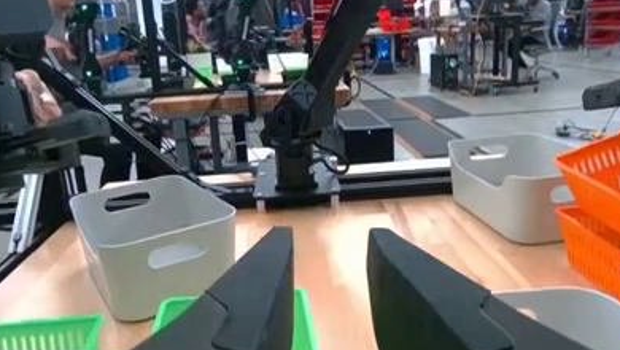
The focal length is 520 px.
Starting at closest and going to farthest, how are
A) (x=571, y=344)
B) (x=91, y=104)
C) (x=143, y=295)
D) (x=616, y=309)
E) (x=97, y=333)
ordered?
(x=571, y=344), (x=616, y=309), (x=97, y=333), (x=143, y=295), (x=91, y=104)

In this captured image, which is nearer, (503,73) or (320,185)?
(320,185)

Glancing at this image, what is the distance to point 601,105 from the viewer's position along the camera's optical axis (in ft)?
1.497

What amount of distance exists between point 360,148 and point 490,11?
320.8 cm

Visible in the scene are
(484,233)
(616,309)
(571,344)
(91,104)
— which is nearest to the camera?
(571,344)

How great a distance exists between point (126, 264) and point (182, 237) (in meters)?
0.054

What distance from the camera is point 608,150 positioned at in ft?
1.695

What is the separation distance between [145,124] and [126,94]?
16.3 centimetres

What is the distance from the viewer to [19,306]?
51.5 cm

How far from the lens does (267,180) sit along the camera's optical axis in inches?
31.62

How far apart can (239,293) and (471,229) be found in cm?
61.0

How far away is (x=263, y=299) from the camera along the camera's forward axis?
7.2 cm

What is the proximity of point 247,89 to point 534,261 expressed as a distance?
5.375 ft

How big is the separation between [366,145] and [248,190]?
1.704 meters

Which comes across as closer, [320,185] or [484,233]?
[484,233]

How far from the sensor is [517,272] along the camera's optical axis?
0.531m

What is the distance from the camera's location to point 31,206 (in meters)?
0.686

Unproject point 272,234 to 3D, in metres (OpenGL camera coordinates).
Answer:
(-0.007, -0.012, -0.101)

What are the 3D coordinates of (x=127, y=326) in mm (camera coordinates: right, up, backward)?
(-169, -141, -471)

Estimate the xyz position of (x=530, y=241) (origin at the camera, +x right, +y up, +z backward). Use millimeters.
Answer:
(243, -73, -580)

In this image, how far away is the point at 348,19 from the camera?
0.631 meters

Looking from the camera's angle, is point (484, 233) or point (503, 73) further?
point (503, 73)

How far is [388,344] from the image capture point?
9.4cm
